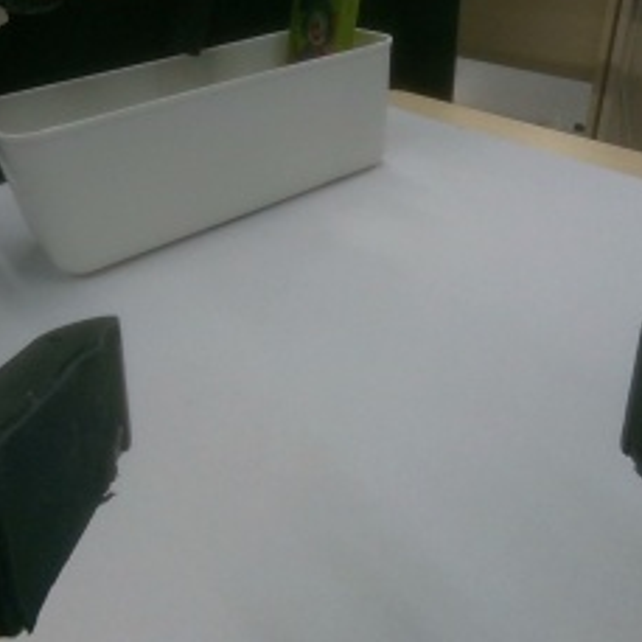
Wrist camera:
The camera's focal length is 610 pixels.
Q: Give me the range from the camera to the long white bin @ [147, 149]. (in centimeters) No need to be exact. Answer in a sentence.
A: Along the camera's viewing axis, the long white bin @ [147, 149] is 36cm out.
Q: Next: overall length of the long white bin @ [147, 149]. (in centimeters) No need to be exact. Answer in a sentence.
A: Physically, the long white bin @ [147, 149] is about 26cm in length.
